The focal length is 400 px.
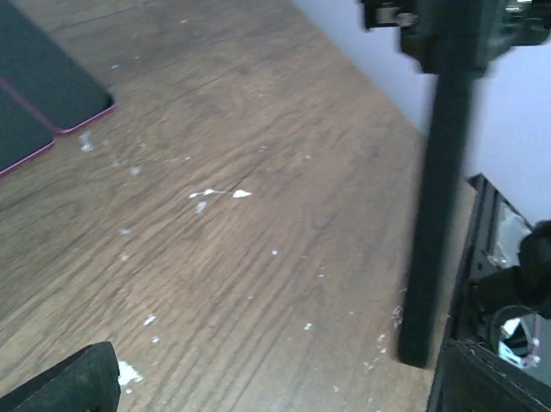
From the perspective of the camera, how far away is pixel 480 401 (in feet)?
0.243

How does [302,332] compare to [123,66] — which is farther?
[123,66]

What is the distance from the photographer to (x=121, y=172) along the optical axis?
348mm

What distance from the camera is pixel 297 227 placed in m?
0.427

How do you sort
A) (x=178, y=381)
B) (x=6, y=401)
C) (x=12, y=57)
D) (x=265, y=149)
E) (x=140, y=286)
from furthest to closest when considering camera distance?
(x=265, y=149)
(x=12, y=57)
(x=140, y=286)
(x=178, y=381)
(x=6, y=401)

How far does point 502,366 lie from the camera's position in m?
0.074

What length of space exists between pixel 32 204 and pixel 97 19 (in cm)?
23.8

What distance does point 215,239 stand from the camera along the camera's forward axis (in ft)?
1.196

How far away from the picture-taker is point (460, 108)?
10.3 centimetres

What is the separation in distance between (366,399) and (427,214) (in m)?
0.315

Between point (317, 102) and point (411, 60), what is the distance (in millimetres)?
242

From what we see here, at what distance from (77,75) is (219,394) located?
1.010ft

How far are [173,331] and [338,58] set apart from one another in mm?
543

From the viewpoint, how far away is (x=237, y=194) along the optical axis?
406mm

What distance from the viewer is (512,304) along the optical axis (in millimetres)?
471

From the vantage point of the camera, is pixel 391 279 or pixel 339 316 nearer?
pixel 339 316

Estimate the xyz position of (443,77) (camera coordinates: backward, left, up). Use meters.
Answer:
(-0.104, -0.044, 0.034)

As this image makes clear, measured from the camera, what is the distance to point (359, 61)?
740 millimetres

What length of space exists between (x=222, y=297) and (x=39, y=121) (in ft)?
0.686

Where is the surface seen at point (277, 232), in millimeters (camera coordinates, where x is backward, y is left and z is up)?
(-409, -2, -27)

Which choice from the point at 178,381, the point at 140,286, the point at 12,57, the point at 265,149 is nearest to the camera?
the point at 178,381

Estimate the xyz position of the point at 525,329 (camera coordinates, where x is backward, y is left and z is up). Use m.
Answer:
(-0.546, -0.354, -0.176)

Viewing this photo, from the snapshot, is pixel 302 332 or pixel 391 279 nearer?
pixel 302 332
